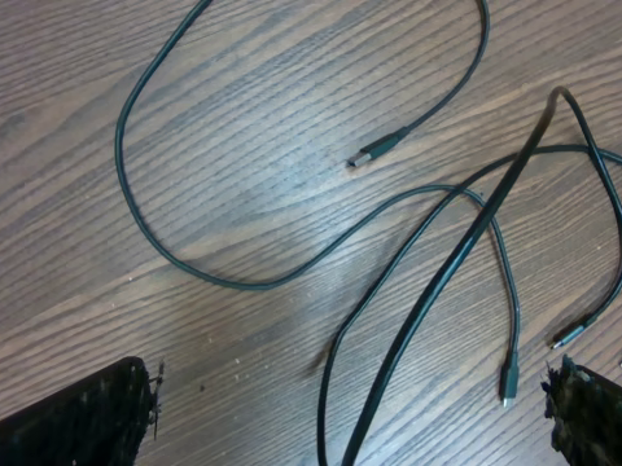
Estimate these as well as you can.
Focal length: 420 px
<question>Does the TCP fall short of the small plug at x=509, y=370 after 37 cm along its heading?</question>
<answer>No.</answer>
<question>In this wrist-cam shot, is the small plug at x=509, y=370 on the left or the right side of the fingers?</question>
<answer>Right.</answer>
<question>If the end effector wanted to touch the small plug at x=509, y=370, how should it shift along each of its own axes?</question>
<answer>Right 11.3 cm; down 15.6 cm; forward 16.4 cm.</answer>
